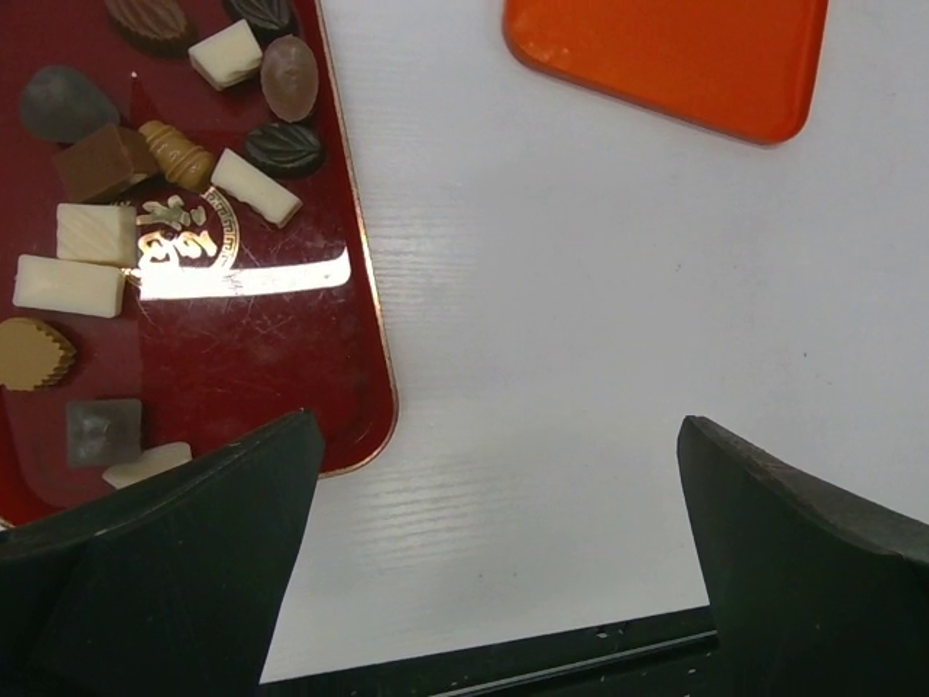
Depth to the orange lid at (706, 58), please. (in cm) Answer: 35.2 centimeters, roughly.
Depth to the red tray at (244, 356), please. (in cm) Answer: 28.8 centimeters, roughly.
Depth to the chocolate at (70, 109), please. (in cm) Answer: 25.1 centimeters, roughly.
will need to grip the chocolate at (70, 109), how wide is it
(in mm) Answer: I'd say 31 millimeters.
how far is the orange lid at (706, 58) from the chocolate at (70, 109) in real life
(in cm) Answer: approx 31.1 centimeters
